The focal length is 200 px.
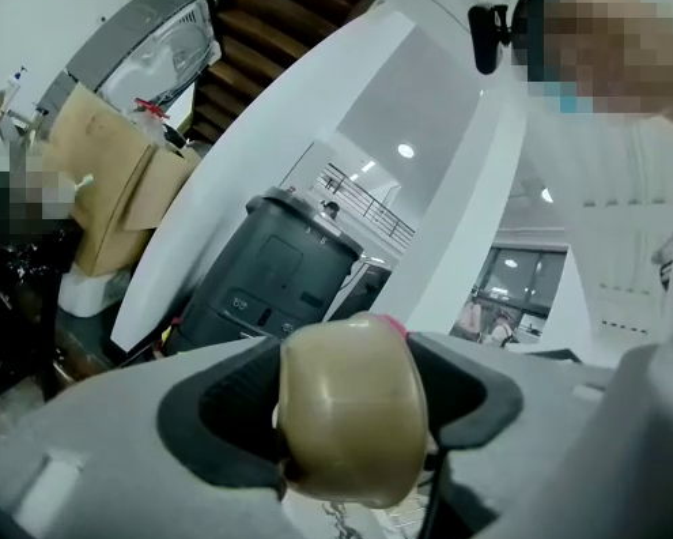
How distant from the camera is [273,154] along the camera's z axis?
1028mm

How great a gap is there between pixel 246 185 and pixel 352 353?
1117mm

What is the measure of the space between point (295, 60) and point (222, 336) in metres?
2.032

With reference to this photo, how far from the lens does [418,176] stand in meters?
5.407

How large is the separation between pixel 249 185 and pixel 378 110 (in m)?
4.976

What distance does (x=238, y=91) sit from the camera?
1544 mm

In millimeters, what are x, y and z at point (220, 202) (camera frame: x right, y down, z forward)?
(-500, -276, 790)

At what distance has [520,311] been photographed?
4549mm

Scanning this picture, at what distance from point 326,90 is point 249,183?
743 millimetres

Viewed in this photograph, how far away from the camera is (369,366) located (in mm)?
88

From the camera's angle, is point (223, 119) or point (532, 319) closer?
point (223, 119)

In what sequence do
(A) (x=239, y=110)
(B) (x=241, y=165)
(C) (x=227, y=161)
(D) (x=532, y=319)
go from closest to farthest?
1. (C) (x=227, y=161)
2. (B) (x=241, y=165)
3. (A) (x=239, y=110)
4. (D) (x=532, y=319)

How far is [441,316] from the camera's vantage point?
2.203ft

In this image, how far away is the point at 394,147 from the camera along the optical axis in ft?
16.667

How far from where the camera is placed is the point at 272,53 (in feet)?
3.895

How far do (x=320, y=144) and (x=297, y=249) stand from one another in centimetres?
166.4

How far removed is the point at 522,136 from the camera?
2.300 ft

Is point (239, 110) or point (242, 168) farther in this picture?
point (239, 110)

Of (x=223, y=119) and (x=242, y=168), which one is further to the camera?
(x=223, y=119)

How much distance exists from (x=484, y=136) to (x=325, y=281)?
3.339 ft

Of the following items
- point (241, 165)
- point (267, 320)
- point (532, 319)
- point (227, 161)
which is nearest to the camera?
point (227, 161)

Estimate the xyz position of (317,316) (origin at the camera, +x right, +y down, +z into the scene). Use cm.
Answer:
(-9.0, 22.1, 96.7)

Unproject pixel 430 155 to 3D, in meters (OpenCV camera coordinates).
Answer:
(2.588, -3.086, 4.773)
